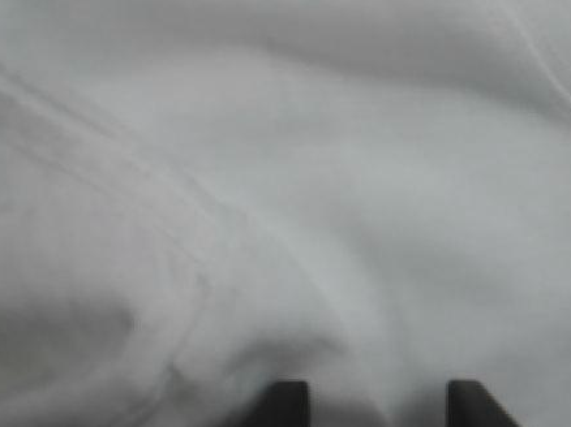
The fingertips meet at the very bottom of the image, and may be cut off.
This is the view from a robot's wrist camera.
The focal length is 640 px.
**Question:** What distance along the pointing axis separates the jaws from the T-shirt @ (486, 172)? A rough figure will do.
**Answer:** 4 cm

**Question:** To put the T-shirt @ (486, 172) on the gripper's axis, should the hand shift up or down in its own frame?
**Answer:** up

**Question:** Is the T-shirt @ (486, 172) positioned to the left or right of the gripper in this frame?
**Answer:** right

